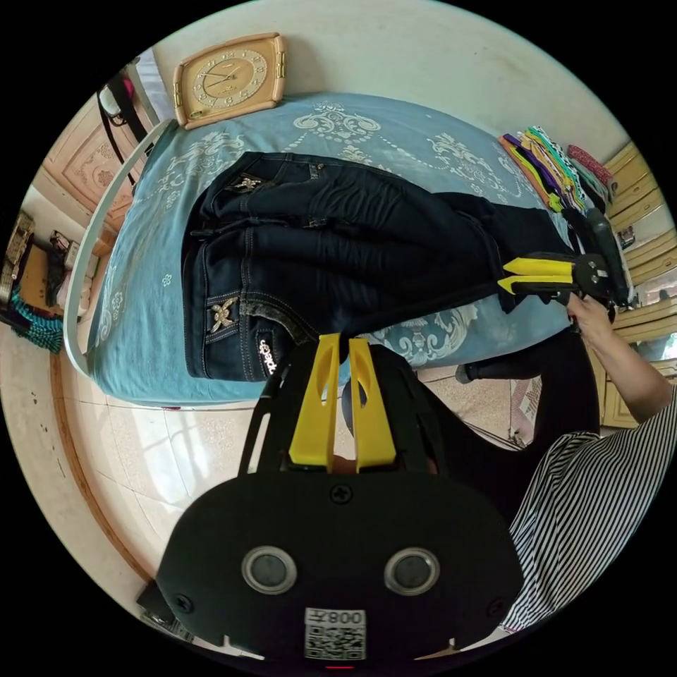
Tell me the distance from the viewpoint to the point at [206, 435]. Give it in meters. 0.942
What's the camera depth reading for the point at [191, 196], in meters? 0.343
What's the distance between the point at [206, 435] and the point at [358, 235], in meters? 1.268
